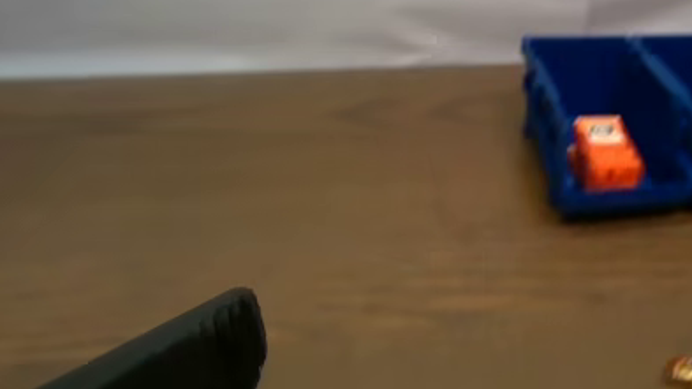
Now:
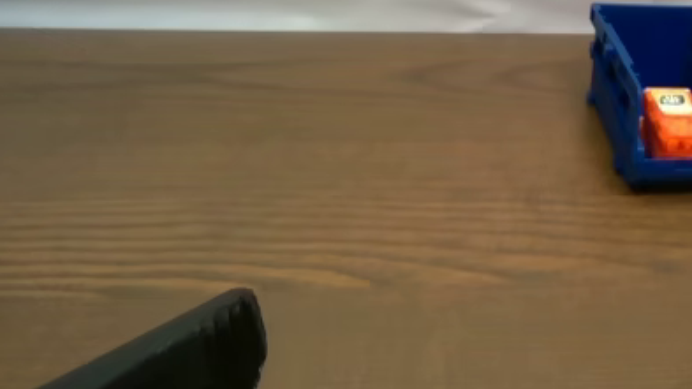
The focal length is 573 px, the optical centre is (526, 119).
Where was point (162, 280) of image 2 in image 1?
[82, 349]
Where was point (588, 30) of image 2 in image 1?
[522, 62]
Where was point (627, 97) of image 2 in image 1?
[555, 132]
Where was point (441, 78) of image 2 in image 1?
[378, 115]
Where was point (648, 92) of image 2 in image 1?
[579, 123]
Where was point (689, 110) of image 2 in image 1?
[618, 139]
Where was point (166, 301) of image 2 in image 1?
hidden
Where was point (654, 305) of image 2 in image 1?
[586, 337]
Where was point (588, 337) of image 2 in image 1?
[522, 374]
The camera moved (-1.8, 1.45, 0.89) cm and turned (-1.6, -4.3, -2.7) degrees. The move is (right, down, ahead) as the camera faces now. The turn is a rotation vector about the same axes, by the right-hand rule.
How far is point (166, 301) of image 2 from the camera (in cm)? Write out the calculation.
In image 1: hidden, so can't triangulate
Depth by eye ≈ 30.2 cm
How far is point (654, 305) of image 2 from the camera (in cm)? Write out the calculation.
In image 1: (586, 337)
Lens distortion: small
Without the rotation = (586, 337) rotated by (1.6, 4.3, 2.7) degrees = (619, 325)
Shift in x = 619 - 654 = -35 px
Pixels from centre = 619 - 526 = 93 px
Depth = (focal length × move right - pixels from centre × move ahead) / shift = (573 × (-1.8) - 93 × 0.89) / (-35) = (-1031.4 - 82.77) / (-35) = -1114.17 / (-35) = 31.8 cm
